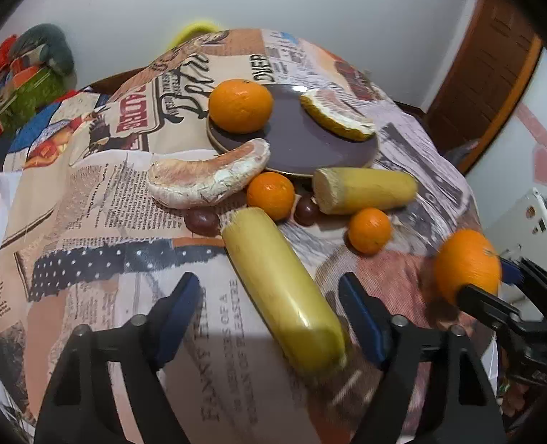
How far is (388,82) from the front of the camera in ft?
4.76

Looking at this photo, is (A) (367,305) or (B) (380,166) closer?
(A) (367,305)

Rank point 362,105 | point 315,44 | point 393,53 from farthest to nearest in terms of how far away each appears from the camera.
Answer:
1. point 393,53
2. point 315,44
3. point 362,105

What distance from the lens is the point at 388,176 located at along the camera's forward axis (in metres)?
0.16

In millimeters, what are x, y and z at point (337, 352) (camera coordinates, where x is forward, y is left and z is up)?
(94, -32, -66)

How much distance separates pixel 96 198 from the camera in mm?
138

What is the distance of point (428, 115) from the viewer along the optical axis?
1629mm

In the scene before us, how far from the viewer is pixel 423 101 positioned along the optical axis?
1.63 m

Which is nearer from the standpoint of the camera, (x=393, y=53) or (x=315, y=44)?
(x=315, y=44)

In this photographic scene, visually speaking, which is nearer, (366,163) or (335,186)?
(335,186)

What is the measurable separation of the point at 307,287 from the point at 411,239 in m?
0.12

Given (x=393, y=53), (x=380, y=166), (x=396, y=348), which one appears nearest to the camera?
(x=396, y=348)

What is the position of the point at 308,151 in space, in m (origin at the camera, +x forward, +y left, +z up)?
(0.216, -0.036, 0.072)

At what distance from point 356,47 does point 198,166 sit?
170.1cm

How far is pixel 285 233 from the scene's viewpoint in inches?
6.34

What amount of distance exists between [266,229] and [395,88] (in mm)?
2139

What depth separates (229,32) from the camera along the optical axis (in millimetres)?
400

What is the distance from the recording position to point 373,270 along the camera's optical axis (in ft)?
0.49

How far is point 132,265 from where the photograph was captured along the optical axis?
0.403ft

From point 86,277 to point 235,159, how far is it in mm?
140

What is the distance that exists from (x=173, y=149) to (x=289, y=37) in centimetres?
54.7

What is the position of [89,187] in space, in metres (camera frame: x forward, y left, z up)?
(0.143, 0.162, 0.030)

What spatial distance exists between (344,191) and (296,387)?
0.13 meters
